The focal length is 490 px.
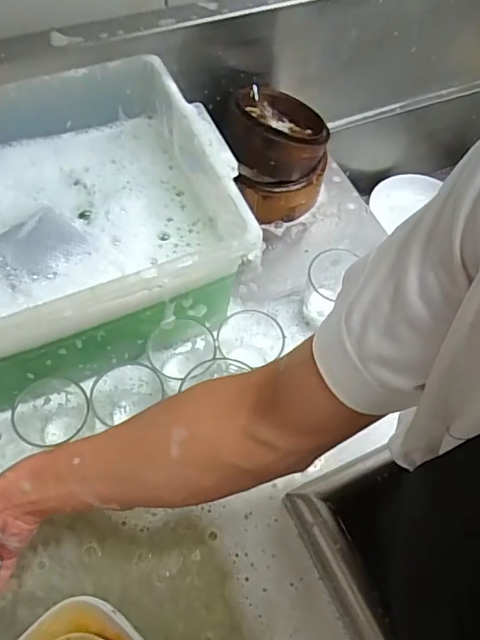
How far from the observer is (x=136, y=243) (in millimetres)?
551

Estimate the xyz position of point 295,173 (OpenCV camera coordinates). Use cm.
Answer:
(7.7, -19.7, 69.3)

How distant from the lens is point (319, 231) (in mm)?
760

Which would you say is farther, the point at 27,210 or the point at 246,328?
the point at 246,328

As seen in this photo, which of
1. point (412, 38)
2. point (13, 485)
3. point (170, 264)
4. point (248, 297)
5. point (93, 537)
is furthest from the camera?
point (412, 38)

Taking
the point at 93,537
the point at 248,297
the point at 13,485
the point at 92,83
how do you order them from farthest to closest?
the point at 248,297 > the point at 92,83 > the point at 93,537 > the point at 13,485

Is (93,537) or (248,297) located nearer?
(93,537)

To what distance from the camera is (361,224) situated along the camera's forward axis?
0.77 metres

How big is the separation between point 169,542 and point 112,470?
194 millimetres

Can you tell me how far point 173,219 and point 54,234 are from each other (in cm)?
13.1

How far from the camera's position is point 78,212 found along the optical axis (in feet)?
1.87

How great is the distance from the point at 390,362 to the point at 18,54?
572 mm

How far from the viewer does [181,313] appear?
561 mm

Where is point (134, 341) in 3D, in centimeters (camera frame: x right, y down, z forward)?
(-12.5, 2.9, 57.5)

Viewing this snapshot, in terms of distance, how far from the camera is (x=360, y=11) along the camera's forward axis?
0.70 metres

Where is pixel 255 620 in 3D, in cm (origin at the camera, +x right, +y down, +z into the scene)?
(1.7, 31.8, 48.5)

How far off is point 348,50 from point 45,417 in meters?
0.65

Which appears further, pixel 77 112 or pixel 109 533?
pixel 77 112

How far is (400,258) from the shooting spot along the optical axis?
0.27m

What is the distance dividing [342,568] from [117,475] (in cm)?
25.1

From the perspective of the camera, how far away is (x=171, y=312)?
54.7 cm

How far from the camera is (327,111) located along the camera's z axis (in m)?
0.83

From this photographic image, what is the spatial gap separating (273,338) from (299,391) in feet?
1.16
